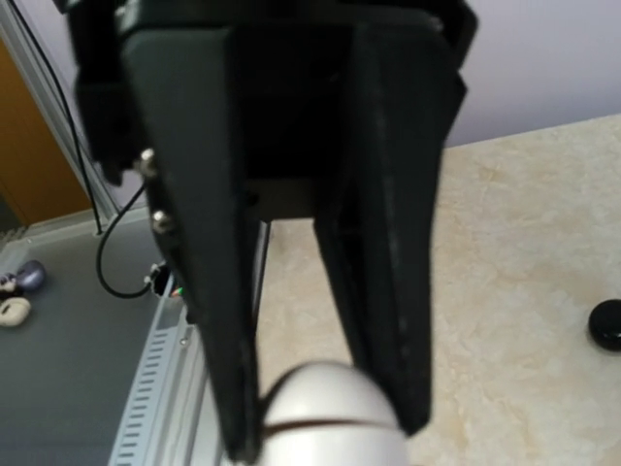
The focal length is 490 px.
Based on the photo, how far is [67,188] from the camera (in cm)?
152.7

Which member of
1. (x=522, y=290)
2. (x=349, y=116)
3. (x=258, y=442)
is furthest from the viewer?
(x=522, y=290)

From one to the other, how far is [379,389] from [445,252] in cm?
47.0

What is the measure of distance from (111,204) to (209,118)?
0.784 meters

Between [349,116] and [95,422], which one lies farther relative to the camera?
[95,422]

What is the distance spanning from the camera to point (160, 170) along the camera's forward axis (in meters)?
0.084

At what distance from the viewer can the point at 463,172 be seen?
0.644 meters

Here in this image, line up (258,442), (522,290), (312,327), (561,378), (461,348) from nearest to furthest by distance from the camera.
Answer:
(258,442), (561,378), (461,348), (522,290), (312,327)

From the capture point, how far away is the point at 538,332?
16.34 inches

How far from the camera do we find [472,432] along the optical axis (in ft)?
1.186

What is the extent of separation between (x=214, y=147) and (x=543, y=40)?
28.19 inches

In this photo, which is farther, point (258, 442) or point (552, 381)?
point (552, 381)

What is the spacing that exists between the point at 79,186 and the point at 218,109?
161.7 centimetres

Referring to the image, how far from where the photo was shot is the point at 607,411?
0.336m

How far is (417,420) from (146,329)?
53.1cm

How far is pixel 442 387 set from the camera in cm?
40.1

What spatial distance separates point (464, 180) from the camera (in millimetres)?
628

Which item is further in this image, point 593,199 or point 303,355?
point 593,199

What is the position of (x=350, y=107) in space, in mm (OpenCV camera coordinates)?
(9, -26, 102)

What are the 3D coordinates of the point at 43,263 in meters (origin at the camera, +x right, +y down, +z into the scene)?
(-0.434, 0.050, 0.761)

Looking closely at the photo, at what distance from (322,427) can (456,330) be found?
40.0cm

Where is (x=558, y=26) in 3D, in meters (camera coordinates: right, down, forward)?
(0.362, -0.296, 0.633)

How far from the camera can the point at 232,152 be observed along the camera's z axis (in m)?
0.086
